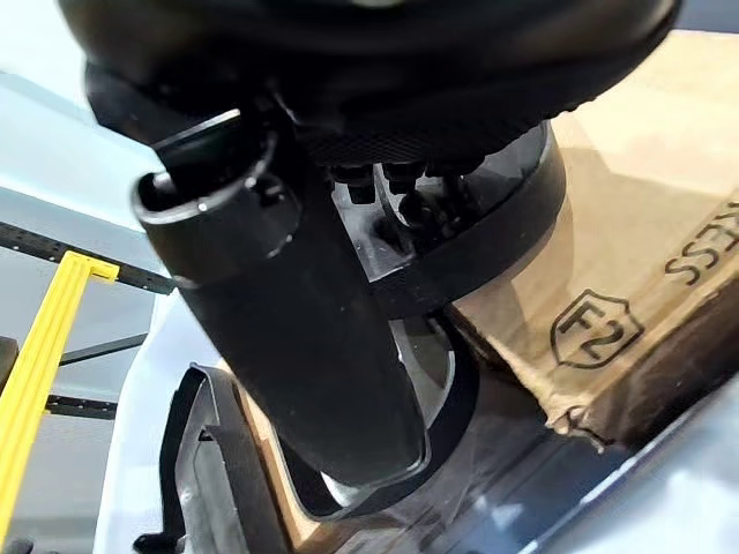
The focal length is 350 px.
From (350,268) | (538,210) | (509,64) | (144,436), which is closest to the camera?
(509,64)

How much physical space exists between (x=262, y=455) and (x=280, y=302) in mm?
279

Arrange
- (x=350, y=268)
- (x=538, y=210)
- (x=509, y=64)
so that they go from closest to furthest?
(x=509, y=64)
(x=350, y=268)
(x=538, y=210)

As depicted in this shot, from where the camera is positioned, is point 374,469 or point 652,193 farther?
point 652,193

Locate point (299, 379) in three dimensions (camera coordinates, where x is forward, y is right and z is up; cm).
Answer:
(7.4, -1.5, -2.0)

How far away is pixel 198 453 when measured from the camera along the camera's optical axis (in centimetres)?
35.8

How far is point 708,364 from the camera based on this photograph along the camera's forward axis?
0.464 feet

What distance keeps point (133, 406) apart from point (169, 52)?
494mm

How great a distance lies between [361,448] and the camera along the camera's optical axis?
0.091 meters

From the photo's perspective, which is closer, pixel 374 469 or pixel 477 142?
pixel 477 142

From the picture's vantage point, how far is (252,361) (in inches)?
2.76

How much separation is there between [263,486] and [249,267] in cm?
27.3

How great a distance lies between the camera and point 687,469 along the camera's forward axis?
139 mm

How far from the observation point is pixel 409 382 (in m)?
0.096

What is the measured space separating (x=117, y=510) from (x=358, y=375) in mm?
396

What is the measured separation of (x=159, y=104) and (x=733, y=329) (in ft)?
0.636

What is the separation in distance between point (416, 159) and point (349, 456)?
7.5cm

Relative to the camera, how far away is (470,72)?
0.050m

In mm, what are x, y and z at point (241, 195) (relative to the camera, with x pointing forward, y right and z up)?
(55, -20, 14)

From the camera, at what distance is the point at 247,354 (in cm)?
6.9

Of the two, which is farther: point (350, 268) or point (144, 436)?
point (144, 436)

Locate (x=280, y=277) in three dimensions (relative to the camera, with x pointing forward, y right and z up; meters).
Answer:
(0.063, -0.016, 0.001)

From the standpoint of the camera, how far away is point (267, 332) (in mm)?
67
